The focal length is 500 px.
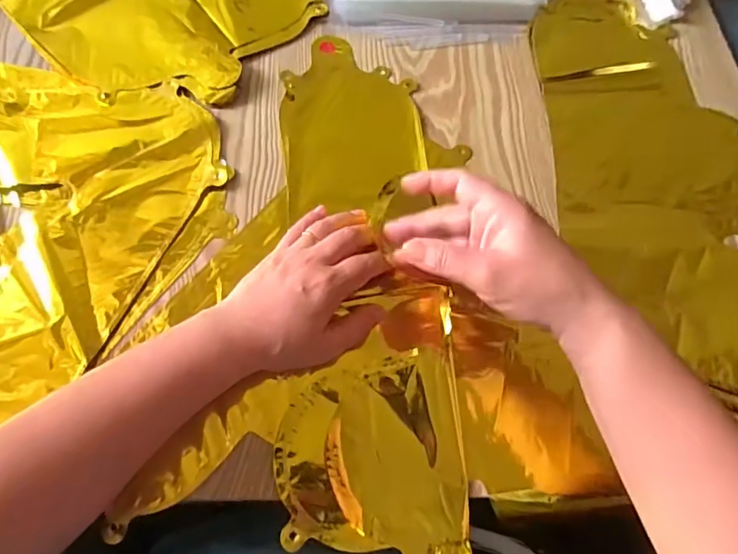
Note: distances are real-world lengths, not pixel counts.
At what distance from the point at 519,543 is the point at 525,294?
429 mm

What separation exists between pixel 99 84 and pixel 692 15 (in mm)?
612

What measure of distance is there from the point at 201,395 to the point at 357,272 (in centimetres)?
13.3

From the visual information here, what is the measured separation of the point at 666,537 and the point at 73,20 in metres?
0.613

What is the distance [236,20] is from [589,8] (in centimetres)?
36.3

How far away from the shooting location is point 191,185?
40.3cm

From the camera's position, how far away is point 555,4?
0.510 m

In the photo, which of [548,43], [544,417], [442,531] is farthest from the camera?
[548,43]

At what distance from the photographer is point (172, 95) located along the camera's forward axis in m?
0.428

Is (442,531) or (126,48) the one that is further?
(126,48)

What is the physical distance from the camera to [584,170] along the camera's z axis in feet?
1.516

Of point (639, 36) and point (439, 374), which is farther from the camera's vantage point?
point (639, 36)

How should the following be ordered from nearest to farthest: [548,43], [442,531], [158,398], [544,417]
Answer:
[158,398]
[442,531]
[544,417]
[548,43]

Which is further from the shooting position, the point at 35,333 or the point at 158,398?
the point at 35,333

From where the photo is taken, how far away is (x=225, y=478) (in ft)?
1.129

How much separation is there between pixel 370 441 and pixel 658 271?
0.271 meters

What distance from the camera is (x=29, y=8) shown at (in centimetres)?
43.9

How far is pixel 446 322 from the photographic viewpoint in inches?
15.54

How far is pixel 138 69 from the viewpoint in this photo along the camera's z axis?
431mm

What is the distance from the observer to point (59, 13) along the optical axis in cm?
44.0

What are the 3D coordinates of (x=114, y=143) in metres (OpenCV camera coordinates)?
(-0.223, -0.117, 0.402)

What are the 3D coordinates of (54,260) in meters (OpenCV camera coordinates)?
(-0.249, -0.013, 0.367)

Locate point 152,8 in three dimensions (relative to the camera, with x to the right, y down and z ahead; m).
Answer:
(-0.222, -0.274, 0.460)
